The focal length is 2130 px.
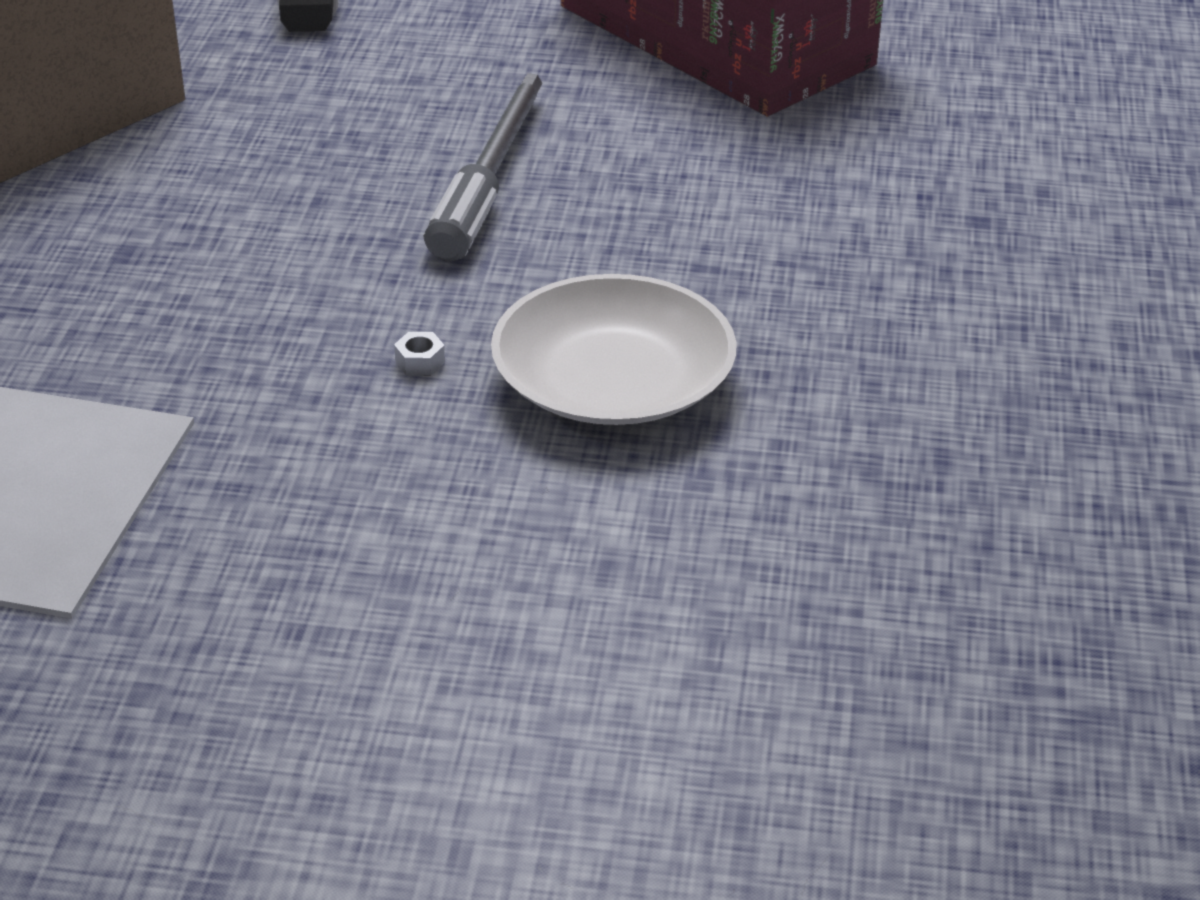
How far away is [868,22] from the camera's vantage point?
95.2cm

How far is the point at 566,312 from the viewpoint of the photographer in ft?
2.639

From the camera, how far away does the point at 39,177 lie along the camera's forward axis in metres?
0.893

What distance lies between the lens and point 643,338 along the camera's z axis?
800mm

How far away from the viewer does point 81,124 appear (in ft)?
2.973

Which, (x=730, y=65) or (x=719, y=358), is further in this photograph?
(x=730, y=65)

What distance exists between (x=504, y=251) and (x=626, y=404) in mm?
115

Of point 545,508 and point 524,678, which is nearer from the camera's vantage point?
point 524,678

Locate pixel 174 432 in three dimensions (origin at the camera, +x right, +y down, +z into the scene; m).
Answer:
(-0.151, -0.006, 0.757)

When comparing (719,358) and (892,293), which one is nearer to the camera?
(719,358)

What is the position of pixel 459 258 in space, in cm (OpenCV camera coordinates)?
(-5.6, -7.6, 84.3)

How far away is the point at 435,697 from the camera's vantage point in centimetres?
66.0

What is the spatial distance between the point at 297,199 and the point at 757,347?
211 mm

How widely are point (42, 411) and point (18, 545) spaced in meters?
0.073

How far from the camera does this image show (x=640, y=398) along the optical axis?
30.38 inches

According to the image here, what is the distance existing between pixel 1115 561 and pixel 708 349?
0.169 meters

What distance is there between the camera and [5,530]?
71.5 cm
